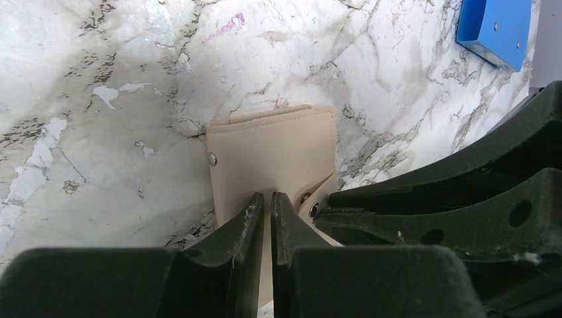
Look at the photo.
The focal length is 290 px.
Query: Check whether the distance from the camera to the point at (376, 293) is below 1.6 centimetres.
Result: No
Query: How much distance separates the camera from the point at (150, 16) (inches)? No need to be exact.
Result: The camera is 5 inches from the point at (150, 16).
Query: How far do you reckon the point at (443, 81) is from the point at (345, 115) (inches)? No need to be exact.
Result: Best guess: 6 inches.
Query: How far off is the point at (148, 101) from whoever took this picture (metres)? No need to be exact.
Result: It's about 0.12 metres away.
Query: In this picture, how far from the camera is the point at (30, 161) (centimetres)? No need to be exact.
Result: Around 10 centimetres.
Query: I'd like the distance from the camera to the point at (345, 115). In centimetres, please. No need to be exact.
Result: Depth: 20 centimetres.
